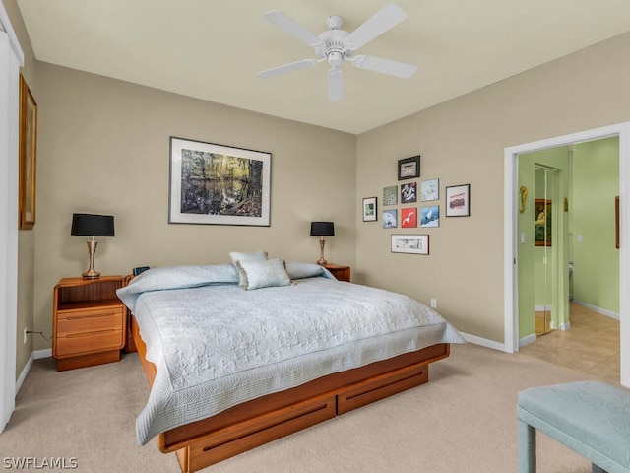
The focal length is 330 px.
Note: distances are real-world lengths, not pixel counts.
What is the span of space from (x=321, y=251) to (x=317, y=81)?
2252 mm

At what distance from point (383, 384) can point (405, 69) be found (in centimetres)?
230

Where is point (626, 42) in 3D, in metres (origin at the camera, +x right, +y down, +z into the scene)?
(2.43, -1.51, 2.58)

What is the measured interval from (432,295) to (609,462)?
9.52 feet

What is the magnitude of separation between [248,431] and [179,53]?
2976mm

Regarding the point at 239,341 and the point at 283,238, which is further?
the point at 283,238

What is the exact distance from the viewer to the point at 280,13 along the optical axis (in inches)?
74.2

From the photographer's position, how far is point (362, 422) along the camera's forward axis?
6.75 feet

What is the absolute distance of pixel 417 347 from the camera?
7.85 ft

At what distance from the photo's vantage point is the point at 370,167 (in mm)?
4953

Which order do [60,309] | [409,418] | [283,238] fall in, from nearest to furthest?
[409,418] → [60,309] → [283,238]

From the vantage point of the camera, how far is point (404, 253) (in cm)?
440

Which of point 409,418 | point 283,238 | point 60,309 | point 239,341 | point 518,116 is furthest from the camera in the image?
point 283,238

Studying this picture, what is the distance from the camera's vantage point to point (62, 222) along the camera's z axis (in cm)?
315

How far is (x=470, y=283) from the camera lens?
12.0 ft

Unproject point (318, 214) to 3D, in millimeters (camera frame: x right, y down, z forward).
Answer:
(50, -320, 4785)

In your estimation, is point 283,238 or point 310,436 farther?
point 283,238

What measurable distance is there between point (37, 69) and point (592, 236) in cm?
755

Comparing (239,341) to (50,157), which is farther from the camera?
(50,157)

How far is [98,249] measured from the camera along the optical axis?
3312 mm

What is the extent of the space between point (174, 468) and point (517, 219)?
349cm

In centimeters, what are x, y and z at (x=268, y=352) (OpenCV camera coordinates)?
(-25, 62, 179)

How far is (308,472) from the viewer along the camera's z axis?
5.35ft
